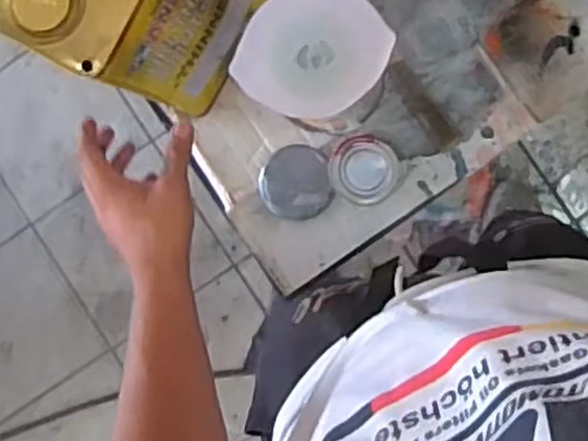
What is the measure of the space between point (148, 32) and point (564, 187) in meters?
1.05

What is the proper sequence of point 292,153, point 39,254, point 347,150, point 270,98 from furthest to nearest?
point 39,254 > point 292,153 > point 347,150 > point 270,98

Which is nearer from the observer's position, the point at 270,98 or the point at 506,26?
the point at 270,98

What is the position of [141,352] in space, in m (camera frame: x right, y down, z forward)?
(-0.108, 0.094, 0.561)

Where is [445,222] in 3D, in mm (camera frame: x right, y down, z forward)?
(295, 3, 1438)

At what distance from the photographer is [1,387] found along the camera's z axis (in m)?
1.56

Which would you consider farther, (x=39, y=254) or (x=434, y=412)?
(x=39, y=254)

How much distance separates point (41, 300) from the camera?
1.59 meters

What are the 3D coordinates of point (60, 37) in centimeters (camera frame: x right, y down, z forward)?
(-17.4, -13.9, 57.6)

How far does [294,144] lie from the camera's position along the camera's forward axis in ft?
2.57

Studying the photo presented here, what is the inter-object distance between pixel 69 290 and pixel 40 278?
0.06m

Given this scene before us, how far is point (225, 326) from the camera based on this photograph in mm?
1541

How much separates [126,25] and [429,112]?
0.33 meters

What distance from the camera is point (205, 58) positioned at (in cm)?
72.1

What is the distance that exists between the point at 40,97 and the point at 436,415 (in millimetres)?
1409

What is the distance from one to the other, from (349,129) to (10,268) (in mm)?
1046

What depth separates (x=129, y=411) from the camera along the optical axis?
53.6 cm

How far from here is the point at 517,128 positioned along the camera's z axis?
760 mm

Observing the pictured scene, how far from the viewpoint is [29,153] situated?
5.260 ft

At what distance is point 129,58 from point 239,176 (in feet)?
0.76

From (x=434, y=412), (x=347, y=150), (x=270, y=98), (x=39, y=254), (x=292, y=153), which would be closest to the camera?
(x=434, y=412)

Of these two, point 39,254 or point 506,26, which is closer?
point 506,26

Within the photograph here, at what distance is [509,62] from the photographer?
2.482 ft
